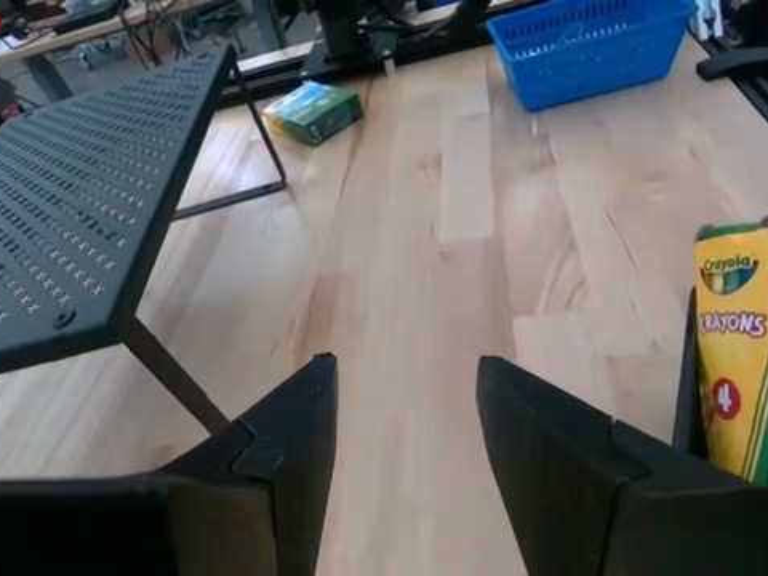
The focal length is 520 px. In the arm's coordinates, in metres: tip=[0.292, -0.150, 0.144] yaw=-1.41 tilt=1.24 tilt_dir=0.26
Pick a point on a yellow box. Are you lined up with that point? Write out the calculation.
Yellow box: at (744, 372)
Spot straight below the gripper: below the image
Gap right in the image ≈ 0.107 m
Gap up in the image ≈ 0.053 m
Image right, in the arm's axes = (cos(yaw), sin(yaw)) = (cos(-1.41), sin(-1.41)) = (0.160, -0.987)
Image up, in the arm's axes = (-sin(yaw), cos(yaw)) = (0.987, 0.160)
Move = gap right · image right + gap up · image up = 0.107 · (0.160, -0.987) + 0.053 · (0.987, 0.160) = (0.069, -0.097) m
Target = tip + move = (0.292, -0.150) + (0.069, -0.097) = (0.361, -0.247) m
Distance to move = √(0.069² + (-0.097)²) = 0.119 m
Lined up (within 0.02 m)? 0.119 ≥ 0.02, so no
